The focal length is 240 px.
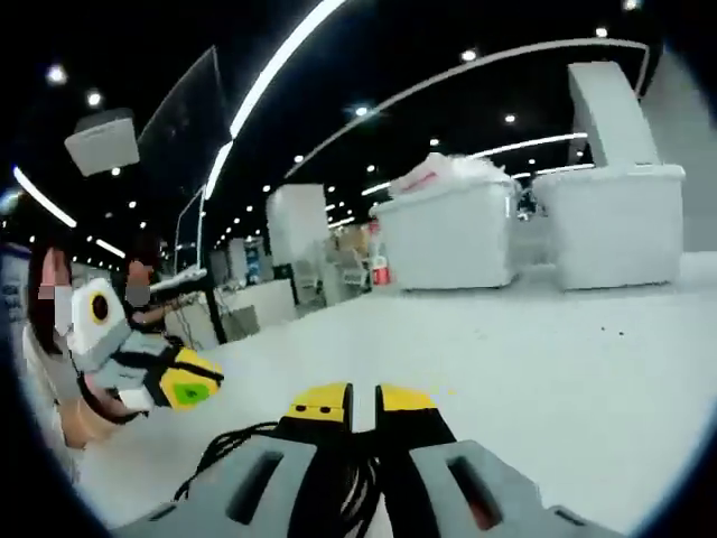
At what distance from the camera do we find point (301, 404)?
0.259 ft

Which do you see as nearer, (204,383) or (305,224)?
(204,383)

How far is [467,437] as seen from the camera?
13.9 centimetres

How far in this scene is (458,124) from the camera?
10.585 ft

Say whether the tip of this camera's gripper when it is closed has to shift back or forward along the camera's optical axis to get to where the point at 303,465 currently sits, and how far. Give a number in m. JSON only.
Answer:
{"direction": "back", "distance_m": 0.084}

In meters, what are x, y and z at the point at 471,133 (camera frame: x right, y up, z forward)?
(1.817, 2.448, 3.465)

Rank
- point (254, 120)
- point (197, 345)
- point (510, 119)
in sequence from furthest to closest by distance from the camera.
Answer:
point (510, 119)
point (254, 120)
point (197, 345)

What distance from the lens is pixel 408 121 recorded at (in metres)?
3.185

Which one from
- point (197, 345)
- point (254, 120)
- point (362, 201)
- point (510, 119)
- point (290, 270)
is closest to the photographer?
point (197, 345)

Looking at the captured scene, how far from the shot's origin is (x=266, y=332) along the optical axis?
21.22 inches

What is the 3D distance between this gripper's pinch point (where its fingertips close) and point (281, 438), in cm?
8.3

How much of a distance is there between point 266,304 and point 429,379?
6.042 feet

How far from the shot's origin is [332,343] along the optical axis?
0.409 meters

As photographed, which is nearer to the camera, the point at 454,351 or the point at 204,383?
the point at 204,383

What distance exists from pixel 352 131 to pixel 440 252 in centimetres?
355.6

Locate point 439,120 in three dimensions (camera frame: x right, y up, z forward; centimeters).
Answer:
(111.9, 240.0, 313.1)

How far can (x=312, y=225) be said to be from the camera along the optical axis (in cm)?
456.9

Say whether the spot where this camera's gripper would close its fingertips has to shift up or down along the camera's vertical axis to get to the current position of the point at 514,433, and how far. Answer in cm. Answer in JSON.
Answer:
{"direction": "down", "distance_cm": 6.9}

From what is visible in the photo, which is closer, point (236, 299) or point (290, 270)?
point (236, 299)

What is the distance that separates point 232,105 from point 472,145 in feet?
13.553

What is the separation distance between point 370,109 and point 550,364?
3.244 metres

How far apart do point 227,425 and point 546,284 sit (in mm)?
658

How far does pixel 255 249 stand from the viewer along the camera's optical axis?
4.810 m

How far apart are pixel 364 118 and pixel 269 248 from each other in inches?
131.84

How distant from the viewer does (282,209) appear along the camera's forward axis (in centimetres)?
428.3

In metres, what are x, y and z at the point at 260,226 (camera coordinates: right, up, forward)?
(-2.426, 0.960, 4.801)

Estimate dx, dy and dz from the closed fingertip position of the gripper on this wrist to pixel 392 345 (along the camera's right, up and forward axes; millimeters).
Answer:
(24, -62, 227)
